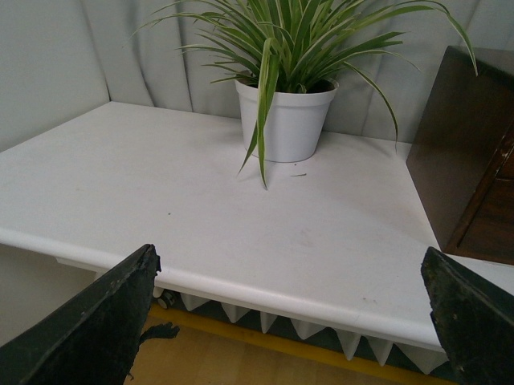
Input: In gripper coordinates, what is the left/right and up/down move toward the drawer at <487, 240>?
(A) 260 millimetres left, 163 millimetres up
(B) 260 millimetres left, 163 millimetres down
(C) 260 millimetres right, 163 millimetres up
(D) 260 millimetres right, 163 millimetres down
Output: D
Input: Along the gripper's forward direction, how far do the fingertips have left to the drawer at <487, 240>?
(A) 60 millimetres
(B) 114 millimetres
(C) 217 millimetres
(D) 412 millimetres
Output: C
